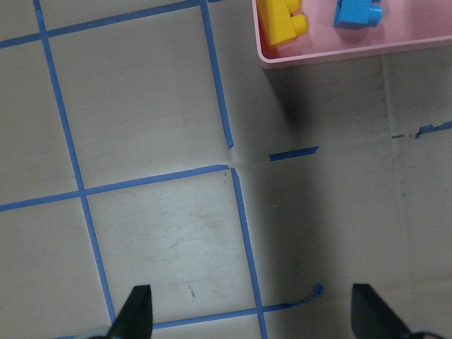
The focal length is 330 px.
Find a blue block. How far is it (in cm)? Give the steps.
Location: (355, 14)
Edges: (335, 14), (382, 14)
Size in the image = 382 - 335 = 47 px
Real size ≈ 6.0 cm
Distance = focal length · real size / size in the image = 330 · 6.0 / 47 = 42.1 cm
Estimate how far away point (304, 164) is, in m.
0.49
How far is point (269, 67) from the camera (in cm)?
44.8
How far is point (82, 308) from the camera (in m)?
0.54
